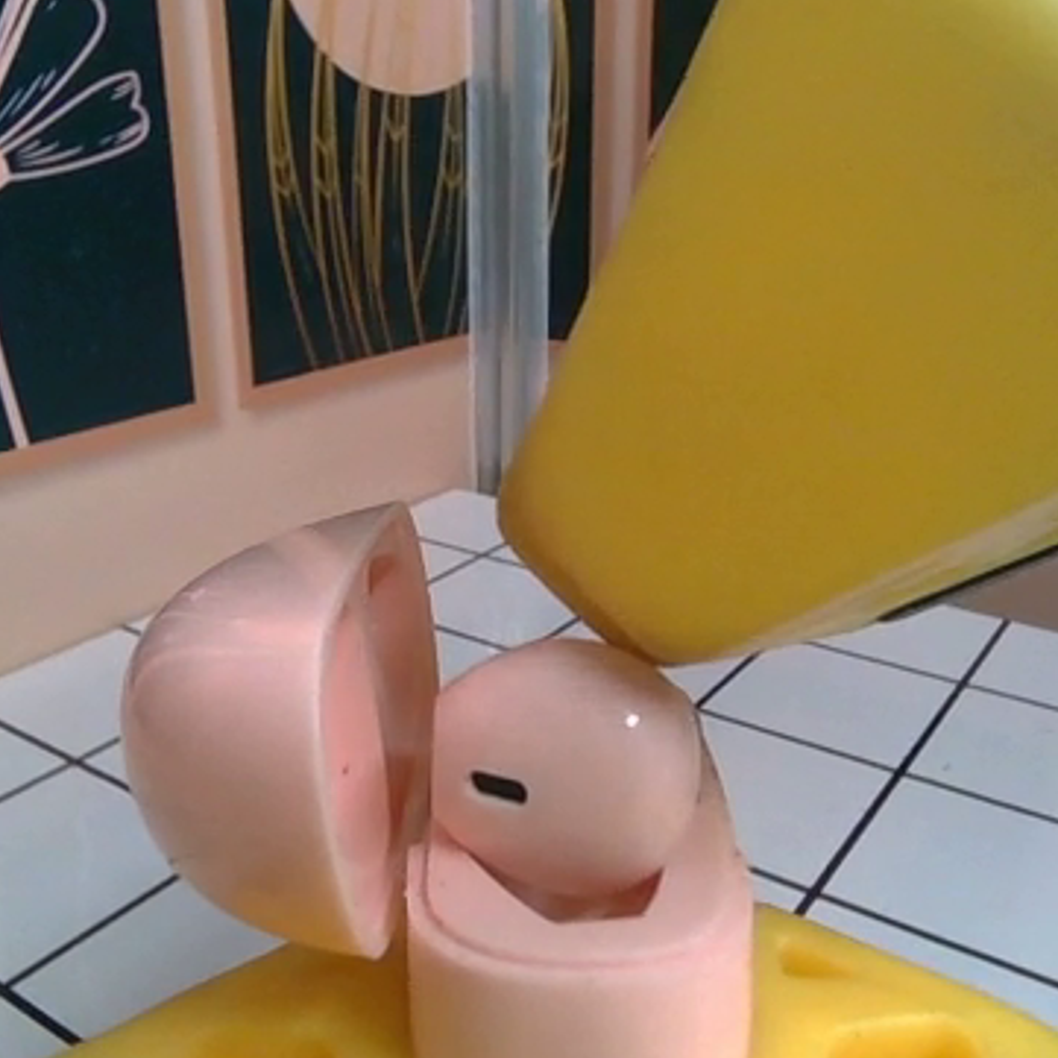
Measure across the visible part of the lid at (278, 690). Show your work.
True size: about 2.8 cm
Endpoints: (258, 926), (292, 532)
Apparent size = sqrt((292 - 258)^2 + (926 - 532)^2) = 395 px
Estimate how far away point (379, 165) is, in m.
0.733
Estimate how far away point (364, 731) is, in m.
0.076
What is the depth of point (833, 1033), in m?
0.077
